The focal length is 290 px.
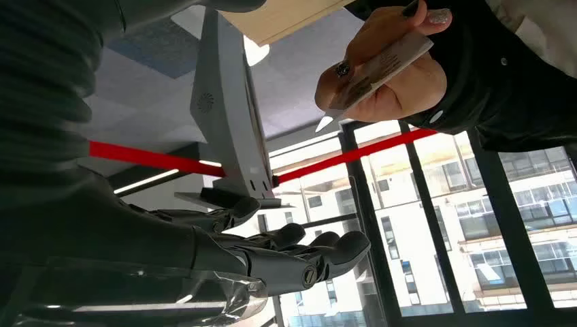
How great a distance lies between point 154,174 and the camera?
327.9cm

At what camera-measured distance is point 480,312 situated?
106.41 inches

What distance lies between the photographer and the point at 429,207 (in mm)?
3050

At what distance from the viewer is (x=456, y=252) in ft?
9.469

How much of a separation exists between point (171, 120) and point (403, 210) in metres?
2.504

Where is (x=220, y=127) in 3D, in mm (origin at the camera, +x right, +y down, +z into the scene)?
(-288, -172, 1251)

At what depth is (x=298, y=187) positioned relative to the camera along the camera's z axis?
3.829m

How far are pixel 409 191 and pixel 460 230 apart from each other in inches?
23.90

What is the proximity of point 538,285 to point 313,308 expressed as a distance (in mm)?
2188

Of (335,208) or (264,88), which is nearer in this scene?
(264,88)

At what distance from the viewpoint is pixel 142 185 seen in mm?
3357

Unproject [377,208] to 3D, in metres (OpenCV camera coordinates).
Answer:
(1.005, 0.464, 3.284)

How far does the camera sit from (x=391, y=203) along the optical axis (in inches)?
127.21

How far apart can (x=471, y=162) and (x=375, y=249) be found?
4.367 feet

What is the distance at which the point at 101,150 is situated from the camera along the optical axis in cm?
81.1

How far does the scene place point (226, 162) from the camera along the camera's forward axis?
122.4 cm

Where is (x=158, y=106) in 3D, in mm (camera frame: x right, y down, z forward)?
(-1004, -474, 2275)

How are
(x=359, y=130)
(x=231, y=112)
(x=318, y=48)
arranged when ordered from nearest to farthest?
(x=231, y=112)
(x=318, y=48)
(x=359, y=130)

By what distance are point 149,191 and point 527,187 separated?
3892mm

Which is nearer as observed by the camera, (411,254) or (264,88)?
(264,88)

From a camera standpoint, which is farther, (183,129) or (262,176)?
(183,129)

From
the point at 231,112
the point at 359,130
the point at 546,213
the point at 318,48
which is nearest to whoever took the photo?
the point at 231,112

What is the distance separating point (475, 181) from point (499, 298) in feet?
3.603
